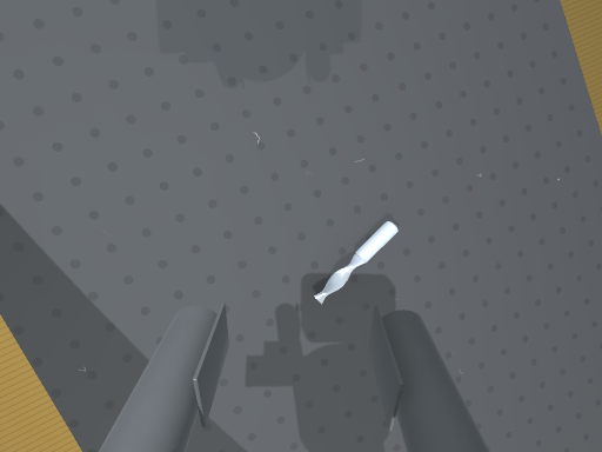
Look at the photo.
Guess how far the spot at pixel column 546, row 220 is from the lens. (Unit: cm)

approx. 29.5 cm

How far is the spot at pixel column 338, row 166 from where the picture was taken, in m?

approx. 0.254 m

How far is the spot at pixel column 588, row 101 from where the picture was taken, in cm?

approx. 29.8 cm

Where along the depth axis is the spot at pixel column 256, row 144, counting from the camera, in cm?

approx. 24.1 cm

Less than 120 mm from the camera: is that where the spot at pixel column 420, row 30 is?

no

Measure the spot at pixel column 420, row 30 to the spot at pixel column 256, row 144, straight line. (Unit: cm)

approx. 17.6 cm

